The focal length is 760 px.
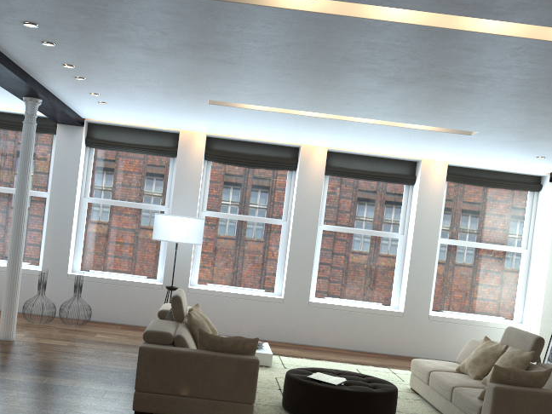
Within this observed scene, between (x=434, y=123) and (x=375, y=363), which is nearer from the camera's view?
(x=434, y=123)

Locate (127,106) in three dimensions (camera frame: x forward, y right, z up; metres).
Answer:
(9.39, -1.85, 1.25)

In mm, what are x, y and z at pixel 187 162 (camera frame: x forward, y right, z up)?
(11364, -1329, 671)

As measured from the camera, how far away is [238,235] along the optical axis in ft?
38.5

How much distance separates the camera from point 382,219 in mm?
11947

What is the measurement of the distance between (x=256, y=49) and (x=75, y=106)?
4.87m

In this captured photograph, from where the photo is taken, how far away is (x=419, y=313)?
11577mm

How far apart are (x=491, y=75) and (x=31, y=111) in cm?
543

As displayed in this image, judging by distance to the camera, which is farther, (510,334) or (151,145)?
(151,145)

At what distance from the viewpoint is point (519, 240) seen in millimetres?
12106

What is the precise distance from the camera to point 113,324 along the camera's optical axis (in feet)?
36.7

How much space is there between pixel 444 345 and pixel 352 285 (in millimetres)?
1650

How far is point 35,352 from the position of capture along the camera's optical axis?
8.26m

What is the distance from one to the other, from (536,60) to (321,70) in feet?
5.56

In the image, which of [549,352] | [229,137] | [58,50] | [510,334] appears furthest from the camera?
[229,137]

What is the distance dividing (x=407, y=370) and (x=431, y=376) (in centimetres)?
234

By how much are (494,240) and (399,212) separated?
5.16 feet

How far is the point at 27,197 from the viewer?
8870 millimetres

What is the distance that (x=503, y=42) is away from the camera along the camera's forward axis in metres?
4.92

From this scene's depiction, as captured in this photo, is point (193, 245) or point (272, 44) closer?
point (272, 44)

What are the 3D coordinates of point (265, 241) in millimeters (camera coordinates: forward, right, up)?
(11752, -168, -539)

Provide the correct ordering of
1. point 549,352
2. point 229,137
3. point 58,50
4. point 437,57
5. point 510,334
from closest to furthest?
point 437,57
point 58,50
point 510,334
point 549,352
point 229,137

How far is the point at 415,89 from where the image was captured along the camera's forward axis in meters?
6.63
